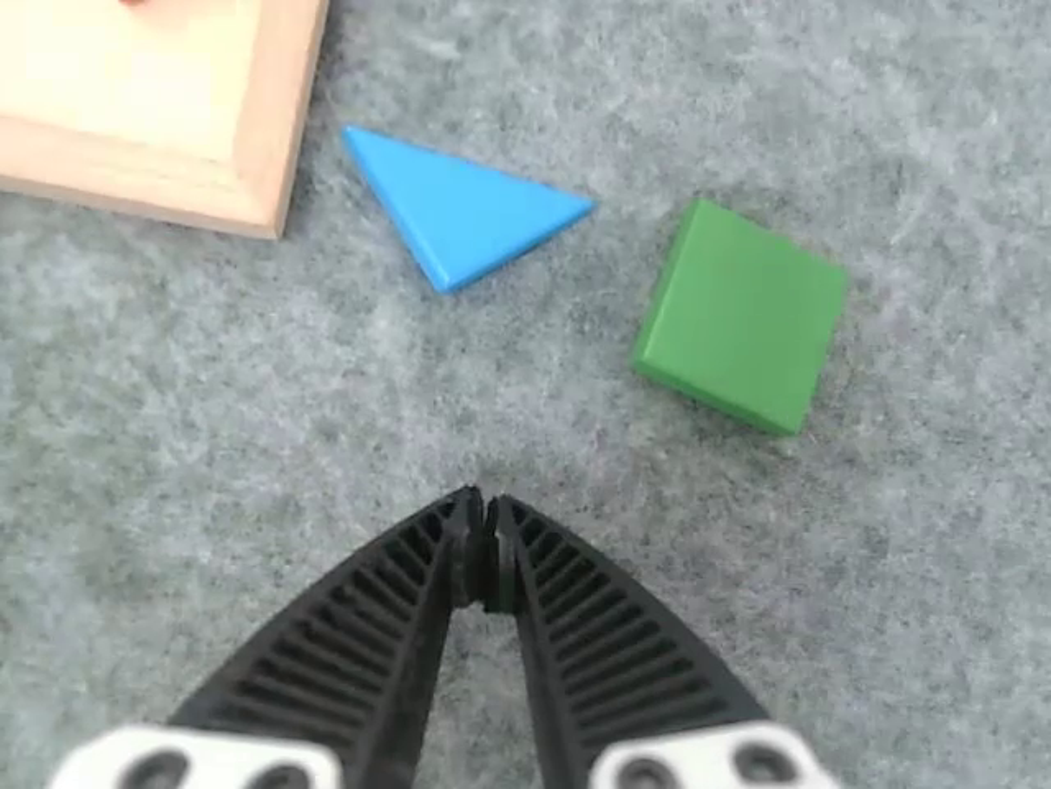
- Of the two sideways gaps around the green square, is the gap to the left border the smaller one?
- No
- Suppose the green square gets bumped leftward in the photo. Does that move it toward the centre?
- Yes
